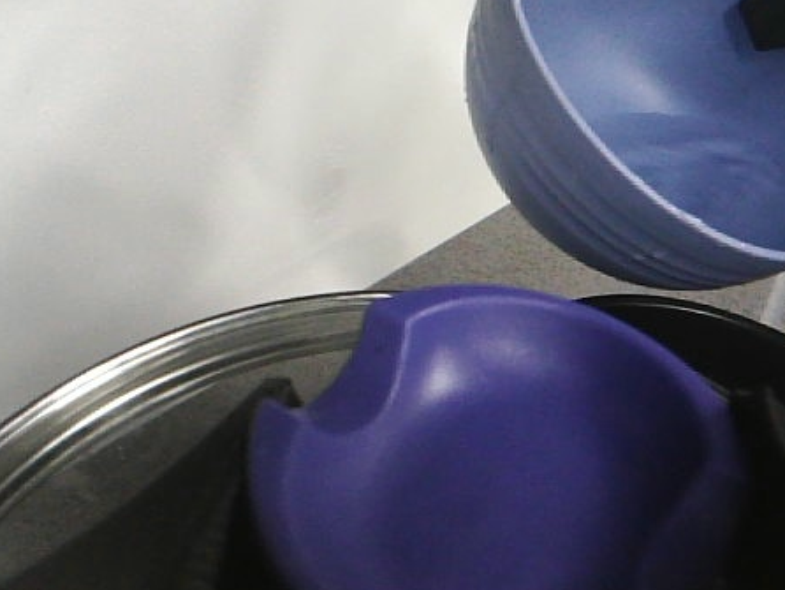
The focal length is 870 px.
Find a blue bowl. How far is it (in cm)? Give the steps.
Location: (513, 481)
Edge pixels: (250, 472), (743, 472)
Span in the image = 743 - 250 = 493 px
Real span: about 5.3 cm
Distance from the camera = focal length * real span / span in the image = 870 * 5.3 / 493 = 9.4 cm
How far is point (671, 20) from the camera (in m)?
0.342
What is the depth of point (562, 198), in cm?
24.3
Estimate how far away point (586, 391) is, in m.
0.109
